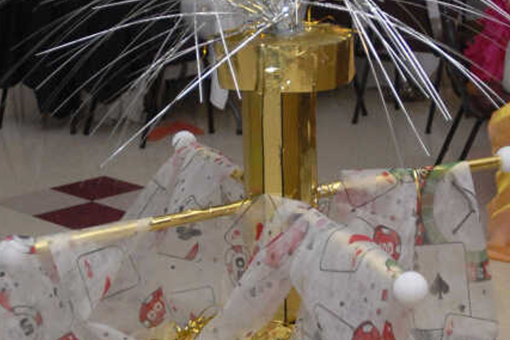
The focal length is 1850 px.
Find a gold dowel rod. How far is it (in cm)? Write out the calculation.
Location: (227, 211)
Edges: (33, 246), (498, 160)
Apparent span = sqrt((498 - 33)^2 + (246 - 160)^2) = 473 px
Physical span ≈ 51.2 cm
Depth = focal length * physical span / apparent span = 1850 * 51.2 / 473 = 200.3 cm
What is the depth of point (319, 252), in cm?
192.6
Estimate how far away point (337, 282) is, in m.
1.896
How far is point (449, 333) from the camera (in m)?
2.126
